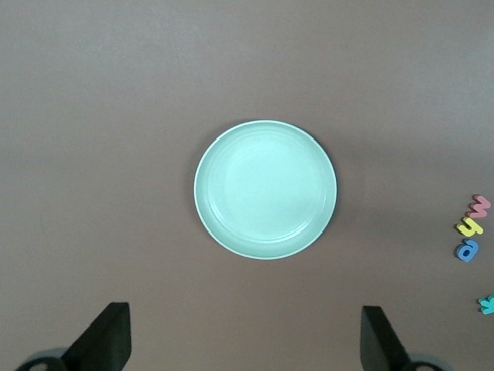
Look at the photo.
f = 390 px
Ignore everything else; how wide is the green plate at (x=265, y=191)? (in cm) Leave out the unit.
20.1
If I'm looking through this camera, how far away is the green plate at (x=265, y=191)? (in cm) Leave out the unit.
56.9
